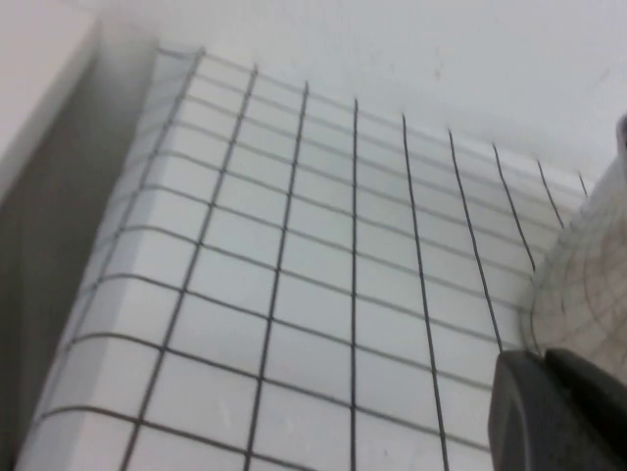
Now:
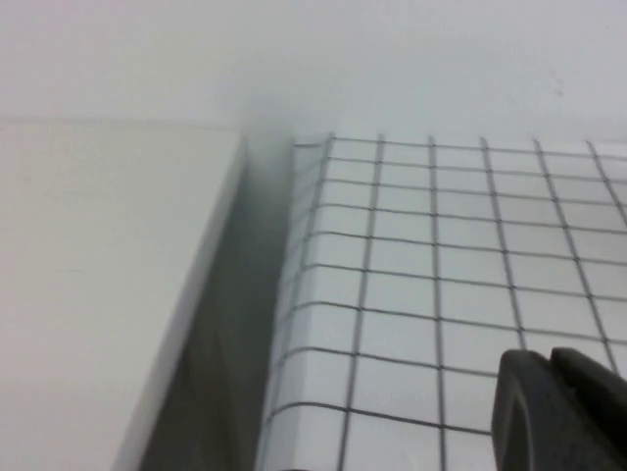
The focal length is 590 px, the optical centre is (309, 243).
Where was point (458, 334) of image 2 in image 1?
[294, 288]
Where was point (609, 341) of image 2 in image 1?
[430, 320]
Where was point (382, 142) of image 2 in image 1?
[256, 74]
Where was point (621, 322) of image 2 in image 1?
[445, 305]
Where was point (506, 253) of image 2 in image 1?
[356, 219]
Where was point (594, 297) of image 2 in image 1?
[423, 276]
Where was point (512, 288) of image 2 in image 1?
[355, 254]
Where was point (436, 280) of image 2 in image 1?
[284, 230]
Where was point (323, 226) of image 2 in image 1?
[175, 146]
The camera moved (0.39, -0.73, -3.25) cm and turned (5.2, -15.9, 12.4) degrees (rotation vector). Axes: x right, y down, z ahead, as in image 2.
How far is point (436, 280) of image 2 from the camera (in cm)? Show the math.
Same point in image 1: (284, 230)
Lens distortion: small
With the camera's turn undone = (284, 230) rotated by (-5.2, 15.9, -12.4) degrees = (453, 272)
Parallax in x = 453 - 436 = 17 px
Pixels from centre = 453 - 309 = 144 px
Depth = (focal length * move right - pixels from centre * move ahead) / parallax = (590 * 0.39 - 144 * (-3.25)) / 17 = (230.1 - (-468)) / 17 = 698.1 / 17 = 41.1 cm
